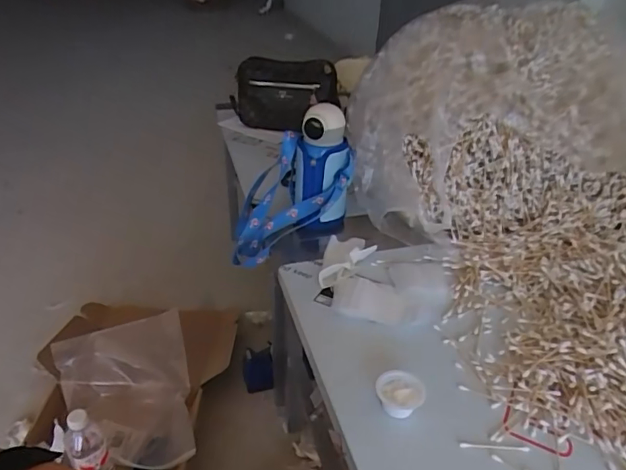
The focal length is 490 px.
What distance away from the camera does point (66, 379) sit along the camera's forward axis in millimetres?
1035

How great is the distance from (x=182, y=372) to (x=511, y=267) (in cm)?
69.4

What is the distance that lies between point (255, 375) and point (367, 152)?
1.940 ft

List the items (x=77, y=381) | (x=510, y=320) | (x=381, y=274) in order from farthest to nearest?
(x=77, y=381)
(x=381, y=274)
(x=510, y=320)

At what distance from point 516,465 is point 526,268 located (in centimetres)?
33.2

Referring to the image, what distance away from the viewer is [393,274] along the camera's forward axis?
0.778 meters

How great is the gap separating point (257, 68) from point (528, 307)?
2.801 ft

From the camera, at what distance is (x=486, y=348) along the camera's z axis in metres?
0.638

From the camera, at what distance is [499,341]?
65.0 cm

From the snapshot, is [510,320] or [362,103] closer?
[510,320]

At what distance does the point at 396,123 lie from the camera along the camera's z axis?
86.6 cm

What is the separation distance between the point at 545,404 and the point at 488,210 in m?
0.360

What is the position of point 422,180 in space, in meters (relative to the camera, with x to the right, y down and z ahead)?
(0.179, -0.089, 0.821)

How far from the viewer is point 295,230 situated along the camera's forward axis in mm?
853

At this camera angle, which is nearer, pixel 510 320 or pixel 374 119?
pixel 510 320

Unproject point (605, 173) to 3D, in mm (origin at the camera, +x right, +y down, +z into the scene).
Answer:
(482, -101, 838)

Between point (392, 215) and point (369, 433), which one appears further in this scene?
point (392, 215)

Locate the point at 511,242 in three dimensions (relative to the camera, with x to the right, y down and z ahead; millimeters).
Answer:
(325, 13, 822)

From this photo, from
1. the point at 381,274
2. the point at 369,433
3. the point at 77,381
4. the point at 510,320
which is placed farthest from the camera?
the point at 77,381

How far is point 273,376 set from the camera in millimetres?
1108

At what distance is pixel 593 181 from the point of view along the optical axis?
2.784ft

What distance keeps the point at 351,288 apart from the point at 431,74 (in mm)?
388

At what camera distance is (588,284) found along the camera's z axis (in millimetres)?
713
